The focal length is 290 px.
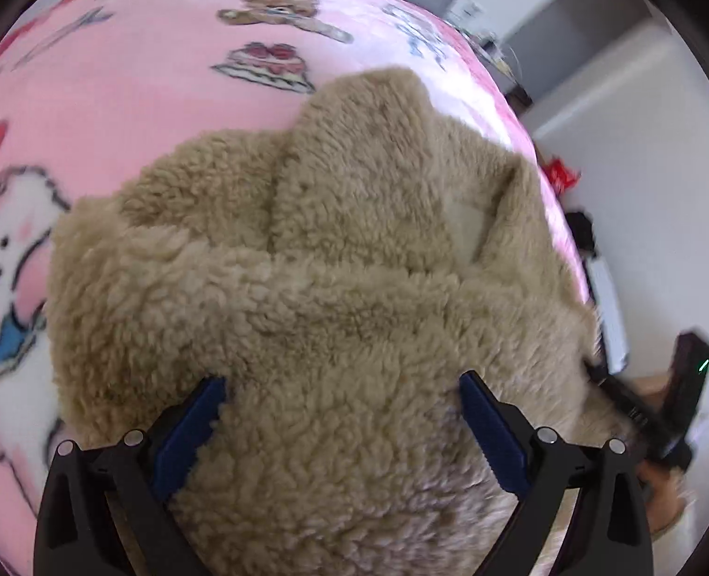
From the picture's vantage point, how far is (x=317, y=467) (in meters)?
0.087

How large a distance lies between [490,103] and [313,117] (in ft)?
1.484

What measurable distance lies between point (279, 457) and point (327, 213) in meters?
0.107

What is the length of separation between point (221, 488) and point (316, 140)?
0.519 ft

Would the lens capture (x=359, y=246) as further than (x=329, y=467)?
Yes

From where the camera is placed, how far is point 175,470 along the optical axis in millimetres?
62

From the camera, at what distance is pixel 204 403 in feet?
0.276

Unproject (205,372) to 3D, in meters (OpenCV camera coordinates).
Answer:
(-0.055, 0.031, 0.094)

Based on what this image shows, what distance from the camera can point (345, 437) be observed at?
0.093m

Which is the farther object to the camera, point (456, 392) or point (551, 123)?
point (551, 123)

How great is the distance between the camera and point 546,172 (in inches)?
62.49

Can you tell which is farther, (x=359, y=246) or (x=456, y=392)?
(x=359, y=246)

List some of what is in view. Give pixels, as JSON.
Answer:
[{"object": "pink cartoon-print blanket", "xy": [129, 109]}, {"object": "white wall", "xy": [628, 150]}, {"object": "large tan fleece coat", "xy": [329, 277]}]

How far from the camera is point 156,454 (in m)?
0.057

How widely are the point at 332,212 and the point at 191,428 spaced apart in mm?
110

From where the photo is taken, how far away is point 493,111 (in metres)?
0.390

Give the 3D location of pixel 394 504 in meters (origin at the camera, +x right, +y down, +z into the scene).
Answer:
(0.015, 0.079, 0.085)

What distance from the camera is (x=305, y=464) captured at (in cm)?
8.7
